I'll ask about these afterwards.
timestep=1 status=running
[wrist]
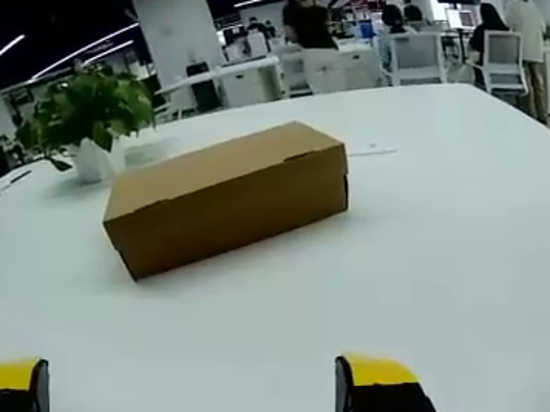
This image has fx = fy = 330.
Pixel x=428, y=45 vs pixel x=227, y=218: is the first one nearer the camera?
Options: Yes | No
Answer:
No
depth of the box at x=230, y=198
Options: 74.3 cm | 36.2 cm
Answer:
36.2 cm
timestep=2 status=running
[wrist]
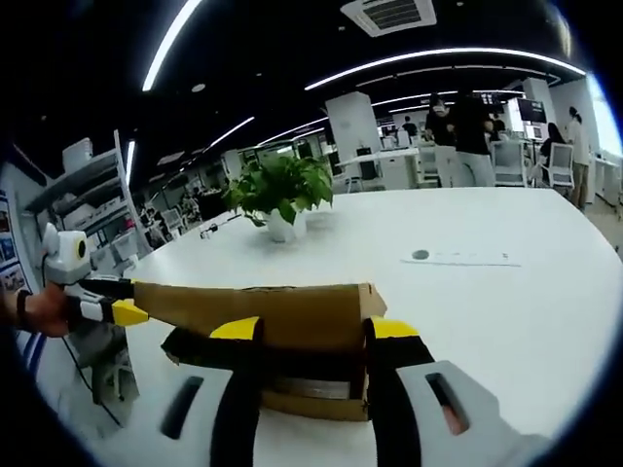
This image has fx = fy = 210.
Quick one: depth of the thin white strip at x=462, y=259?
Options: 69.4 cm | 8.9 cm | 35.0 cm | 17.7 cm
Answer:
35.0 cm
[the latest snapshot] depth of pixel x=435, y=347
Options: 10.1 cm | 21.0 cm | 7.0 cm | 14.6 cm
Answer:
21.0 cm
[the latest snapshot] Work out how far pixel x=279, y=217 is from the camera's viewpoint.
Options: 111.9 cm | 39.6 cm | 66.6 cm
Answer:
66.6 cm
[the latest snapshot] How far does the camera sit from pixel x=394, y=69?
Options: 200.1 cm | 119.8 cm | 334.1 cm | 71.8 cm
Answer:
334.1 cm
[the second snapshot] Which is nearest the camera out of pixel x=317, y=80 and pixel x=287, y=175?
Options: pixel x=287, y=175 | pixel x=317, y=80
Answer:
pixel x=287, y=175
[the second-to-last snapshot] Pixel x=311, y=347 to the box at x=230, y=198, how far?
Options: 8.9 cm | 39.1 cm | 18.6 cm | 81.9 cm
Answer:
18.6 cm
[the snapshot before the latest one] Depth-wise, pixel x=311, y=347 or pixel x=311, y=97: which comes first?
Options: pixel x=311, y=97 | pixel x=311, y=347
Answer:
pixel x=311, y=347
